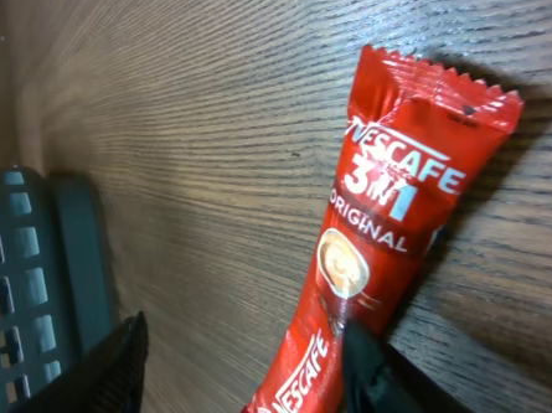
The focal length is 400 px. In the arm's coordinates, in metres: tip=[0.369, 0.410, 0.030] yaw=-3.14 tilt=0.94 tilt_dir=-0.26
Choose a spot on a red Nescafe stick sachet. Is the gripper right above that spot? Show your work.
Red Nescafe stick sachet: at (431, 120)
Spot straight below the gripper: (321, 303)
Offset right in the picture: about 0.026 m
Offset up in the picture: about 0.050 m
Picture right, in the arm's axes = (cos(yaw), sin(yaw)) = (cos(-3.14), sin(-3.14)) = (-1.000, -0.002)
Picture up, in the arm's axes = (-sin(yaw), cos(yaw)) = (0.002, -1.000)
Move = offset right * picture right + offset up * picture up = 0.026 * (-1.000, -0.002) + 0.050 * (0.002, -1.000) = (-0.026, -0.050) m
Target = tip + move = (0.369, 0.410) + (-0.026, -0.050) = (0.343, 0.360) m
Length of the move = sqrt((-0.026)^2 + (-0.050)^2) = 0.056 m
Lined up (within 0.02 m)? 0.056 >= 0.02, so no
